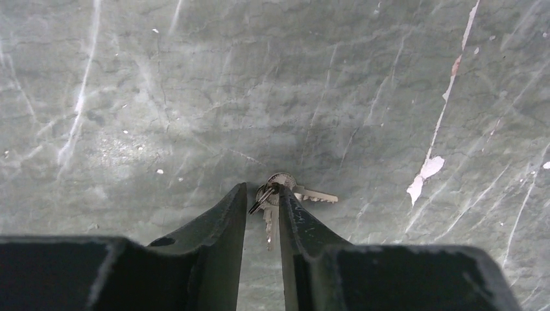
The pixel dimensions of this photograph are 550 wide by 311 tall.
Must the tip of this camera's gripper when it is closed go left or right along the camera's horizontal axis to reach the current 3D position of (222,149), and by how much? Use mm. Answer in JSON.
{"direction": "left", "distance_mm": 21}

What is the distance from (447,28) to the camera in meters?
0.14

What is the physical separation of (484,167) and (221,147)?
0.518ft

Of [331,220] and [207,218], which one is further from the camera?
[331,220]

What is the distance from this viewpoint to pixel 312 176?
15.8cm

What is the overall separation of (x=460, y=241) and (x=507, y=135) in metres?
0.08

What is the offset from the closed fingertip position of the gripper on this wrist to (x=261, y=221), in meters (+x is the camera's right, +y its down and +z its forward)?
(-0.001, 0.020, 0.016)

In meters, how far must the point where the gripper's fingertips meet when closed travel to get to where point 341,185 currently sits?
0.05

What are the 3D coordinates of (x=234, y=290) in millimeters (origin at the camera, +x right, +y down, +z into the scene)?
(-15, 50, 104)

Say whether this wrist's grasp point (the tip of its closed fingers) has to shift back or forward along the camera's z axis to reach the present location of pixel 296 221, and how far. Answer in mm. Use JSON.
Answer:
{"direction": "back", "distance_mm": 56}

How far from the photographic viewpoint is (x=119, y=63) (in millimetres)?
125

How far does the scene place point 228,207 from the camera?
0.11 metres

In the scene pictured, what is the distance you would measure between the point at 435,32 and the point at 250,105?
9.8 centimetres

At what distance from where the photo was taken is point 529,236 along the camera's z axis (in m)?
0.20

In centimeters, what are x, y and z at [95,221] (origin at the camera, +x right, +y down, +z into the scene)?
(-9.9, 3.6, 15.4)

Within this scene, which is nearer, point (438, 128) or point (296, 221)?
point (296, 221)

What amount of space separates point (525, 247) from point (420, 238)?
3.36 inches

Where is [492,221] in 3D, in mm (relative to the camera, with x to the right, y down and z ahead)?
(147, 43, 187)

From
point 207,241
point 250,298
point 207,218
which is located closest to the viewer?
point 207,241

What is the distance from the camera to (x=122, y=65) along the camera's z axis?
0.13m

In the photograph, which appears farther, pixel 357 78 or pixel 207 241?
pixel 357 78

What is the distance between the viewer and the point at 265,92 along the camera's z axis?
13.8 centimetres

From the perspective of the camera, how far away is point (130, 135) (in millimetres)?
138

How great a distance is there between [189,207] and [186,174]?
0.02m

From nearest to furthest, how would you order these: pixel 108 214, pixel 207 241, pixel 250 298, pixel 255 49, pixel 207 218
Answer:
pixel 207 241 < pixel 207 218 < pixel 255 49 < pixel 108 214 < pixel 250 298

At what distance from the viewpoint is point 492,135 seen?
0.16 meters
